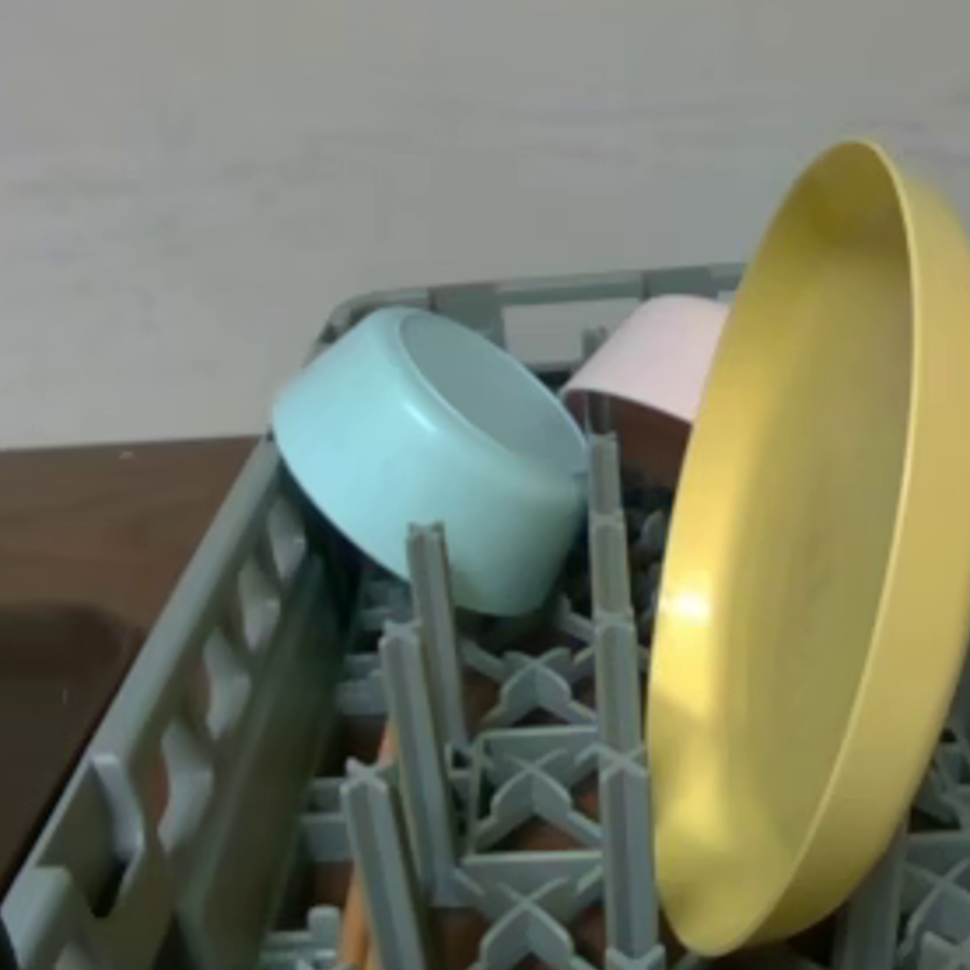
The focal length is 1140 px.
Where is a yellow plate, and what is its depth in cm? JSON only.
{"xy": [835, 492], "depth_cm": 29.2}
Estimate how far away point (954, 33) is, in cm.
51.6
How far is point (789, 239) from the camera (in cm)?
29.5
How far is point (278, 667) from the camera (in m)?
0.338
